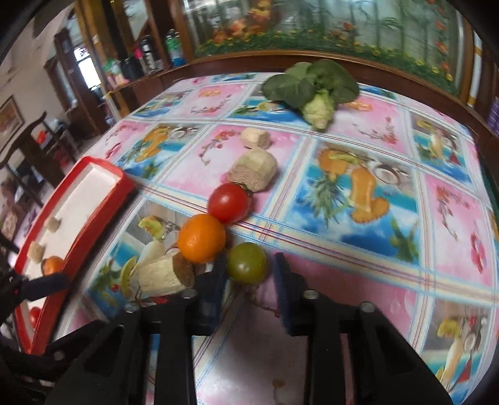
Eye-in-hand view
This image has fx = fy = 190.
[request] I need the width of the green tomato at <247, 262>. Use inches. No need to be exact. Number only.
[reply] 1
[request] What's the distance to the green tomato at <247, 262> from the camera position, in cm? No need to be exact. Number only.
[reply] 11
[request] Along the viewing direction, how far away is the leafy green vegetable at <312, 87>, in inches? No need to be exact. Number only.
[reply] 7
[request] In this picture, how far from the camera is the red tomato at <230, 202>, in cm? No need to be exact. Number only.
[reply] 13
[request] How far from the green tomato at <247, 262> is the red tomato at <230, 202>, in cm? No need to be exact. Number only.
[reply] 4
